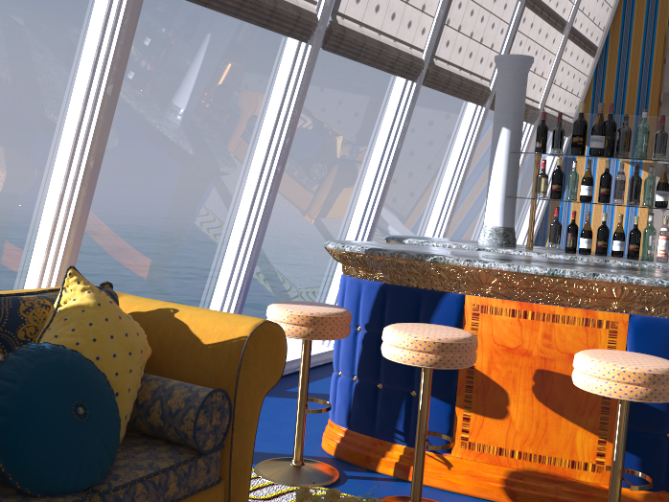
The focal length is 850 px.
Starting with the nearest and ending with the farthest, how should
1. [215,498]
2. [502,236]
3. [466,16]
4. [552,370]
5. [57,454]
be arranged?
[57,454] → [215,498] → [552,370] → [502,236] → [466,16]

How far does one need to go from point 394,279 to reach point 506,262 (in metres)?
0.56

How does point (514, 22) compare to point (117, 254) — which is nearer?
point (514, 22)

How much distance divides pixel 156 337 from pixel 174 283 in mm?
22875

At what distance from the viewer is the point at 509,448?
3.81 meters

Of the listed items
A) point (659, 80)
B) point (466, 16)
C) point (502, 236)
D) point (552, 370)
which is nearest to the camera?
point (552, 370)

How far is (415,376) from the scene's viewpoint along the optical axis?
13.0 ft

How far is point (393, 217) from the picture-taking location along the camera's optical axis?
2913 centimetres

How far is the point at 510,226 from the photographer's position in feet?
16.6

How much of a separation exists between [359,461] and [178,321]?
4.75ft

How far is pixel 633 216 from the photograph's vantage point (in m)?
4.87

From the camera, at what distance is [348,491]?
12.4 ft

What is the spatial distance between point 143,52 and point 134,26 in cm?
2142

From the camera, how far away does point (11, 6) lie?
72.9 ft

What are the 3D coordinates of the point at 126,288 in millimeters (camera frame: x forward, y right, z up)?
(24868, -6082, -1107)

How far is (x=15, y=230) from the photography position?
895 inches

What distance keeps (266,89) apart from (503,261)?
23.1 m

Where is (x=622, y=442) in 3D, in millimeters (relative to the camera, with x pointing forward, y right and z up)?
(3226, 1082, -718)

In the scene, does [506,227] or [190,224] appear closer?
[506,227]

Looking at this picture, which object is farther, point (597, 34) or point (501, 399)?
point (597, 34)

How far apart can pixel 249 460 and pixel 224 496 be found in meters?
0.15

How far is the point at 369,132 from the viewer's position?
27971 mm

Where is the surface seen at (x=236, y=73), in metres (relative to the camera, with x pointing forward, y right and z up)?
(25.57, -2.98, 5.38)
